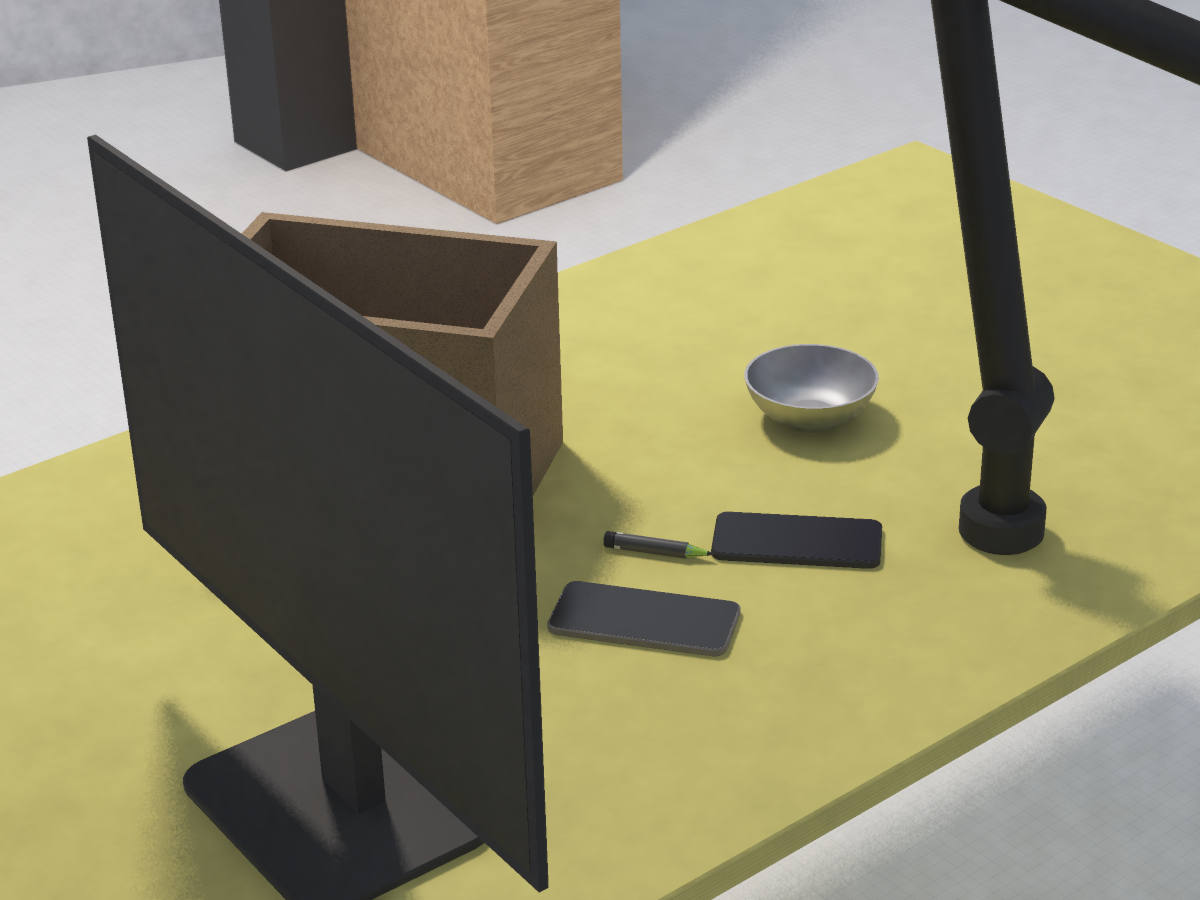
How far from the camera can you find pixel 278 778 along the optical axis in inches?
72.02

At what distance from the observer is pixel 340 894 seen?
1.71m

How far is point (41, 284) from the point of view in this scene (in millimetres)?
4329

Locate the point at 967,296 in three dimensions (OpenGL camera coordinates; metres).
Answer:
(0.406, 0.170, -2.549)

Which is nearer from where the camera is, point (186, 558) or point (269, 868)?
point (269, 868)

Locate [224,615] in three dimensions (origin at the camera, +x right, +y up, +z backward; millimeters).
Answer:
(-333, -147, -2044)

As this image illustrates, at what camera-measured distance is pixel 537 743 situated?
1.49 metres

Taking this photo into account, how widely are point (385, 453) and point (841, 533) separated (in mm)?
708

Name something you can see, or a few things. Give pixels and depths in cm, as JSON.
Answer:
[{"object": "monitor", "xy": [333, 552], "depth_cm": 164.2}, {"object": "marker", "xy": [652, 545], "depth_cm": 210.6}]

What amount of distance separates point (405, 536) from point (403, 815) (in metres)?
0.34

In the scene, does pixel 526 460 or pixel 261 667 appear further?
pixel 261 667

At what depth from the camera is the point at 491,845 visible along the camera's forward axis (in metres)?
1.59

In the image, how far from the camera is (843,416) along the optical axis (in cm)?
226.5

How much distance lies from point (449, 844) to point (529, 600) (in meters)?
0.39

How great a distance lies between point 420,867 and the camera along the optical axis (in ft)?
5.70

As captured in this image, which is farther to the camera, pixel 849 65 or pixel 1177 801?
pixel 849 65

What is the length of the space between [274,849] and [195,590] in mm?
387

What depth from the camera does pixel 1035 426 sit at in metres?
2.03
